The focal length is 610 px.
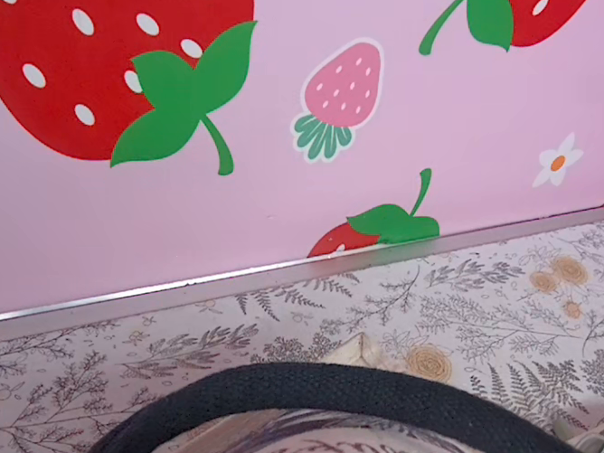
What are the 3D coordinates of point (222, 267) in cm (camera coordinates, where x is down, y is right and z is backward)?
(3.7, -6.6, -53.9)

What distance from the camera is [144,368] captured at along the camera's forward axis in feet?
1.486

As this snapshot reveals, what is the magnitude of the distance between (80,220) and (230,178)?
0.366ft

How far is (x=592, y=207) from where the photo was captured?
682mm

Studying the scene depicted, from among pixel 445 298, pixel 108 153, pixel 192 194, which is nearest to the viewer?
pixel 108 153

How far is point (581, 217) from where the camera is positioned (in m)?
0.653

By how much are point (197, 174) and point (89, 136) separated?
0.254 ft

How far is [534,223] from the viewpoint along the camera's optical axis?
63.8 centimetres

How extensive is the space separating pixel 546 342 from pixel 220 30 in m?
0.352

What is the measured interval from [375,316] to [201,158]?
0.184 m

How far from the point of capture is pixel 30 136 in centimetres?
42.3

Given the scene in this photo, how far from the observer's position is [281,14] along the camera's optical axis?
0.432 metres

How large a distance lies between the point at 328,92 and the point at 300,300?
16.0 centimetres

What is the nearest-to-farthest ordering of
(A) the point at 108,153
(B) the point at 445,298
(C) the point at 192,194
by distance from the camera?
1. (A) the point at 108,153
2. (C) the point at 192,194
3. (B) the point at 445,298

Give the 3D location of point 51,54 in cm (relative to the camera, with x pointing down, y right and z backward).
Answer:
(-9.1, -14.5, -40.0)

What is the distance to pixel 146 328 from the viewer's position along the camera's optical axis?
481 millimetres

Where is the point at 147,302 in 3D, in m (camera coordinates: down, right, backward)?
(0.061, -0.121, -0.500)

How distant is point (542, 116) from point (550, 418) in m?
0.268

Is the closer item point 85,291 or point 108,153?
point 108,153

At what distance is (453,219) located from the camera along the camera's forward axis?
610 millimetres

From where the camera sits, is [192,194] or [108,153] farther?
[192,194]

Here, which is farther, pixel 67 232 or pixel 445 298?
pixel 445 298

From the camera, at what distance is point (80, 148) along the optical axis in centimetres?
43.9
